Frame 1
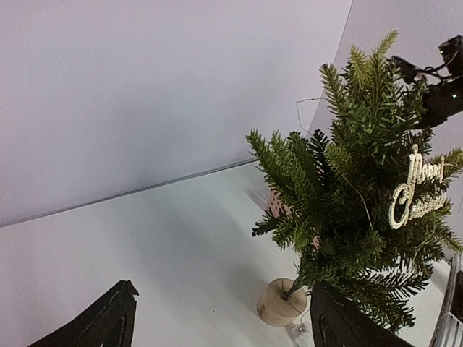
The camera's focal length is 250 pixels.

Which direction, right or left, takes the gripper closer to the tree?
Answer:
right
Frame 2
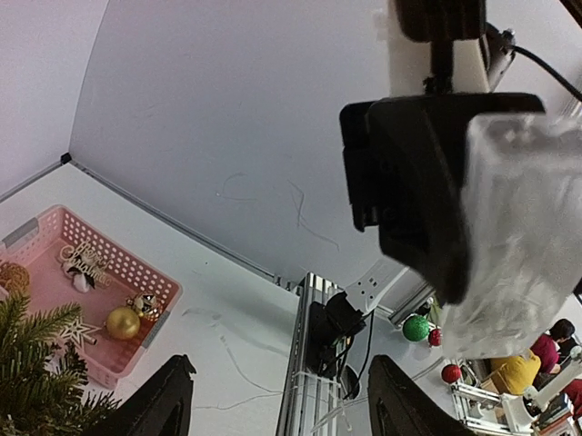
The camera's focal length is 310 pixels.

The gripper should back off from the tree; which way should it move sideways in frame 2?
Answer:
right
